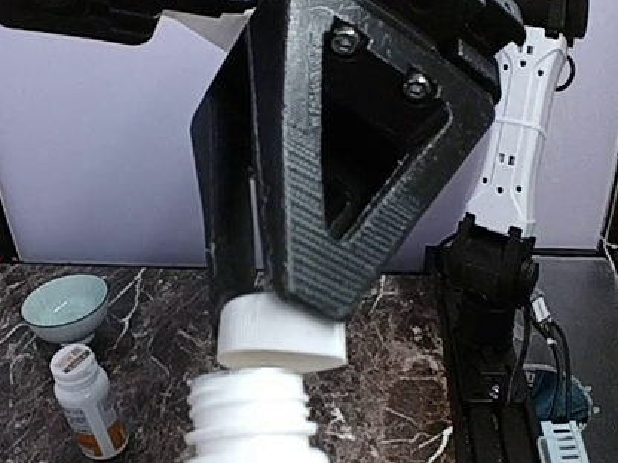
[request] If the bottle at pixel (80, 385) is struck on the side facing toward the white cap at pixel (263, 333), which way does it get knocked from the camera's view, right or left?
Options: right | left
[reply] left
[request] If the bottle at pixel (80, 385) tows the white cap at pixel (263, 333) behind it, which way is the pair heading in the image, right or left?
Options: right | left
[reply] left
[request] Along a one-metre shelf, which could you line up more of, end to end: the white cap at pixel (263, 333) or the bottle at pixel (80, 385)?
Options: the white cap | the bottle
[reply] the white cap
[request] Towing the bottle at pixel (80, 385) and the white cap at pixel (263, 333) away from the lens together, is the bottle at pixel (80, 385) the trailing one?
Options: no | yes
[reply] no
